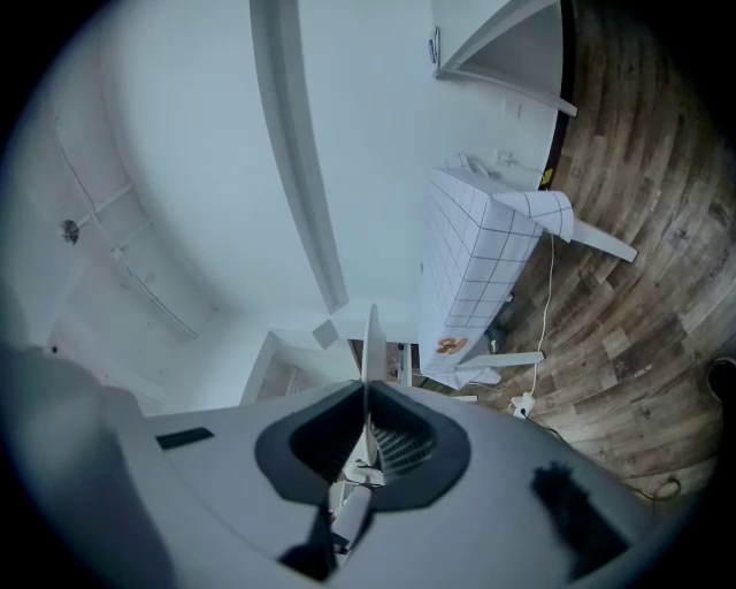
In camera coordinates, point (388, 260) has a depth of one hundred nine centimetres.
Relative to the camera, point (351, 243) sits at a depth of one hundred two centimetres.
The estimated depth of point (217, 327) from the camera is one hundred forty-one centimetres.
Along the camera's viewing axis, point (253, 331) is one hundred thirty-six centimetres out.
